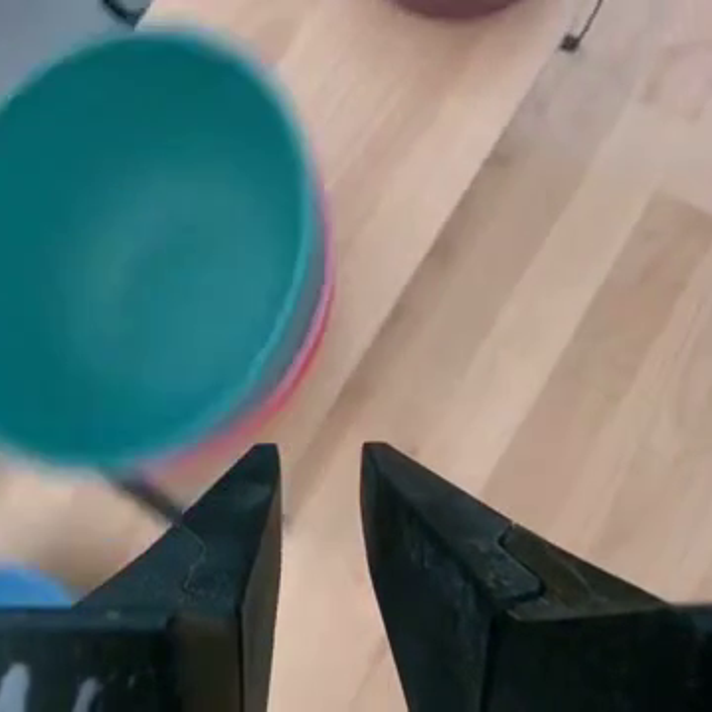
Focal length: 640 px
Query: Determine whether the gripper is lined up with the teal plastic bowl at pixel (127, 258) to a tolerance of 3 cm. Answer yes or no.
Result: no
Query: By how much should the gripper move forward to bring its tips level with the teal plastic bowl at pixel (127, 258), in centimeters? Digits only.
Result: 17.2
